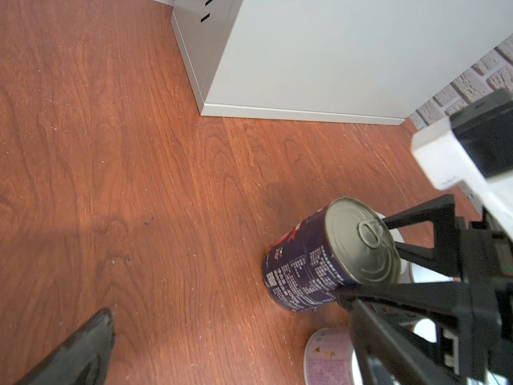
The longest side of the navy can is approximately 12.6 cm.
